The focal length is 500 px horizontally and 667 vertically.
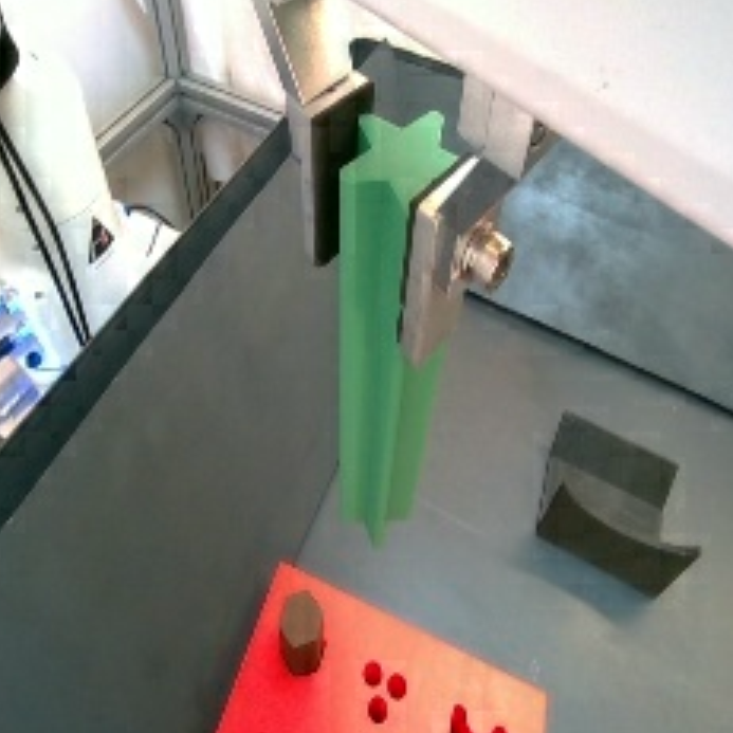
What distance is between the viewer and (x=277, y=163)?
0.582 m

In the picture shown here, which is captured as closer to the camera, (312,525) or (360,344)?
(360,344)

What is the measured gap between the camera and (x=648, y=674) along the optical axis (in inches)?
17.70

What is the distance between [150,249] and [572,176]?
21.91 inches

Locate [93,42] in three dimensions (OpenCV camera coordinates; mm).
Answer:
(-460, -410, 822)

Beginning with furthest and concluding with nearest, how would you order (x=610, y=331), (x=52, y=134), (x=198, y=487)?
(x=610, y=331) → (x=52, y=134) → (x=198, y=487)

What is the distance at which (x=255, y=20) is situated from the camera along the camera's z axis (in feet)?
2.852

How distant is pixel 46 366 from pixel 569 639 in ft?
1.932

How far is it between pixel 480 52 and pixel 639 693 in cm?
49.6

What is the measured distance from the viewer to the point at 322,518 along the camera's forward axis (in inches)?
19.64

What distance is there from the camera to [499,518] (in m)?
0.516

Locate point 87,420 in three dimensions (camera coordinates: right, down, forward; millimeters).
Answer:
(-201, 29, 347)

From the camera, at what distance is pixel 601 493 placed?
0.532 meters

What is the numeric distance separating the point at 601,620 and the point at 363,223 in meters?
0.455

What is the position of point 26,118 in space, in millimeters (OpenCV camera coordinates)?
(-288, -158, 410)

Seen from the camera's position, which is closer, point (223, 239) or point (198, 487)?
point (198, 487)

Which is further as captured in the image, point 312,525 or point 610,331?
point 610,331

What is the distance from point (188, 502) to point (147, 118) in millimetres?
710

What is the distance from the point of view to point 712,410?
612 mm

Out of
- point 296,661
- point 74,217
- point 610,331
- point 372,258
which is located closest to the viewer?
point 372,258

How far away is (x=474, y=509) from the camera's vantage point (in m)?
0.520

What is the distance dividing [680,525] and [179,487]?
0.503m

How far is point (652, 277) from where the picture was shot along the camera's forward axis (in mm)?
614
